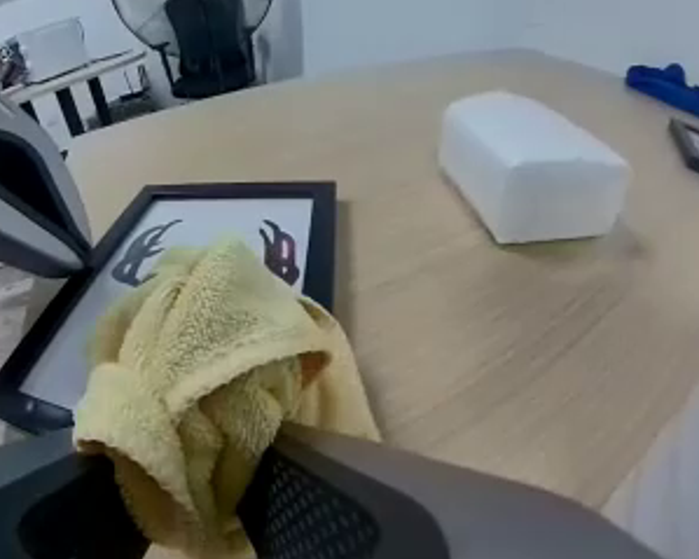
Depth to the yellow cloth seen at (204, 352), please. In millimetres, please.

roughly 79 mm

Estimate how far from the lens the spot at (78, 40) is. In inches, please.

roughly 40.8 in

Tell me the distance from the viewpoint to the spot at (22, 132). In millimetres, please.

roughly 129 mm

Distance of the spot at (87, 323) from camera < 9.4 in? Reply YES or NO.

YES

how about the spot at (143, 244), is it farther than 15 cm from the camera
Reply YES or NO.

YES

